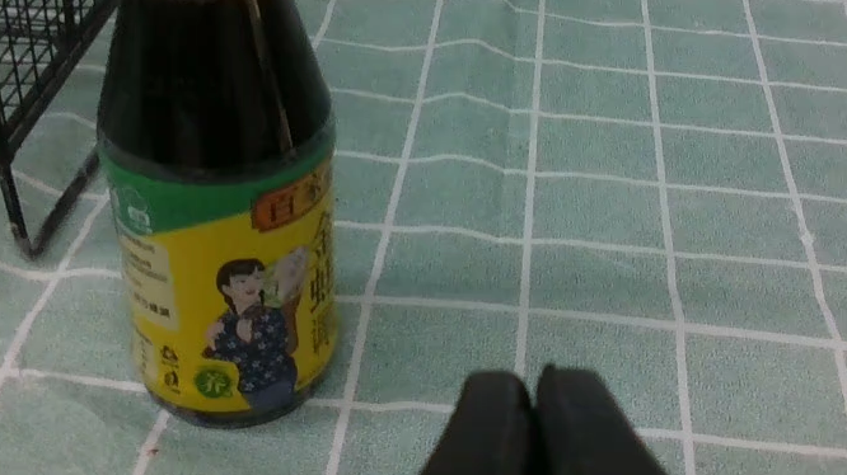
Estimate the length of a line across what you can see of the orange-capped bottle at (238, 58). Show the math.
Physical size: about 4.7 cm
Endpoints: (106, 60), (315, 58)
Apparent size = sqrt((315 - 106)^2 + (60 - 58)^2) = 209 px
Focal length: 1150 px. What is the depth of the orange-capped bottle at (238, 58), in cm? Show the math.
Distance from the camera = focal length * physical size / apparent size = 1150 * 4.7 / 209 = 25.9 cm
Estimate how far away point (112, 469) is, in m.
0.30
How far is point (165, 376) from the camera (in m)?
0.30
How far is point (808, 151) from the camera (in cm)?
44.9
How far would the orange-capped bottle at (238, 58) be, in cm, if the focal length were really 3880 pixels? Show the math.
Distance from the camera = focal length * physical size / apparent size = 3880 * 4.7 / 209 = 87.3 cm
